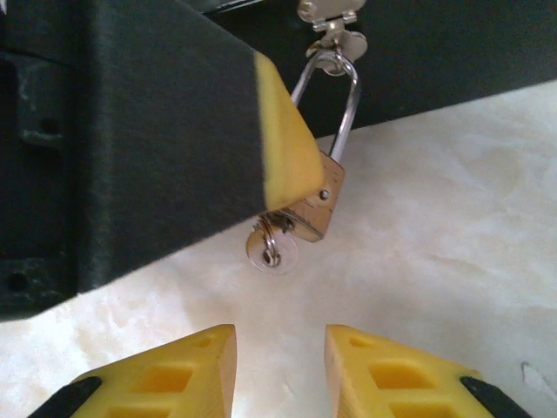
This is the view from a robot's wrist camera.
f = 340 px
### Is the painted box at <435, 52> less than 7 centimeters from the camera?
Nope.

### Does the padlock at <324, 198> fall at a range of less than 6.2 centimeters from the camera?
Nope.

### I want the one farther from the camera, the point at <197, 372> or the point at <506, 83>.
The point at <506, 83>.

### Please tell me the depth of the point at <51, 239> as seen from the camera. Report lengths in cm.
About 5.6 centimeters.

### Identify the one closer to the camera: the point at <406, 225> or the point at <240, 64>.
The point at <240, 64>.

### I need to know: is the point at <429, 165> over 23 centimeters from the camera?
Nope.

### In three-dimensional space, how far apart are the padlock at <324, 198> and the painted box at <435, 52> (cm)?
About 8.8 centimeters.

